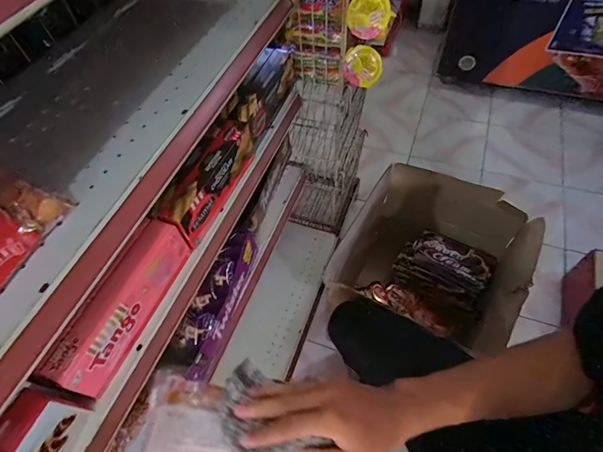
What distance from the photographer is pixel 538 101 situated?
161.6 cm

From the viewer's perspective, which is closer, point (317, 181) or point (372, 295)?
point (372, 295)

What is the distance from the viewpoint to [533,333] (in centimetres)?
114.2

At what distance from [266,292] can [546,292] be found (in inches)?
37.87

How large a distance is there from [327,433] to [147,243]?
0.317 m

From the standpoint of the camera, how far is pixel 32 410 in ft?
1.264

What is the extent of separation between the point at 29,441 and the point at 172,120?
14.53 inches

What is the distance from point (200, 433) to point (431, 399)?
0.788ft

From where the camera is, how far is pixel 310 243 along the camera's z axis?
1152mm

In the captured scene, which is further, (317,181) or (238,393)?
(317,181)

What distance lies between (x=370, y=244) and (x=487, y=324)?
1.513ft

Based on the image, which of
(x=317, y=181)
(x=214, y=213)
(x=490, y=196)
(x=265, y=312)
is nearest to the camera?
(x=214, y=213)

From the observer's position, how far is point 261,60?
27.49 inches

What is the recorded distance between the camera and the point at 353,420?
1.168 ft

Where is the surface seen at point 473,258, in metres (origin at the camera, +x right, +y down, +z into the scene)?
(0.500, 0.094, 1.066)

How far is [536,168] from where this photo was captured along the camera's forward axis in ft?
4.798

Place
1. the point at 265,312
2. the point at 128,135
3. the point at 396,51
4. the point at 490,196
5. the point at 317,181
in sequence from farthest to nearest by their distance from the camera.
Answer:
the point at 396,51, the point at 317,181, the point at 265,312, the point at 490,196, the point at 128,135

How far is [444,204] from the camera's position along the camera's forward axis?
3.410ft

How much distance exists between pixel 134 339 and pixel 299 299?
616 mm

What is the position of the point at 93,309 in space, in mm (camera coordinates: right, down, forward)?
(-251, 101, 438)

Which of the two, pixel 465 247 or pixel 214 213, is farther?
pixel 465 247

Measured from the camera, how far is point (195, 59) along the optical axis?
49.5cm

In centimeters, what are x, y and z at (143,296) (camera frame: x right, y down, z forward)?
(-20.7, 9.2, 47.5)
